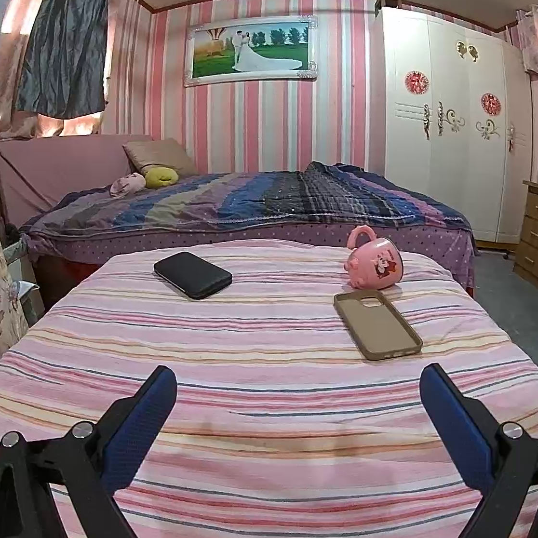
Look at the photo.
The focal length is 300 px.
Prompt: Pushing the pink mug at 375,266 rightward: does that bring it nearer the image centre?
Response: No

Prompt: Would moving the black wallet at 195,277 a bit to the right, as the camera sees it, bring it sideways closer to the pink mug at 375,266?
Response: Yes

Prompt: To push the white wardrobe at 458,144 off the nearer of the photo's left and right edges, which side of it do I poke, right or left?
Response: Left

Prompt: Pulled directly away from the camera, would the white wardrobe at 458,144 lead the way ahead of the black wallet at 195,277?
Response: Yes

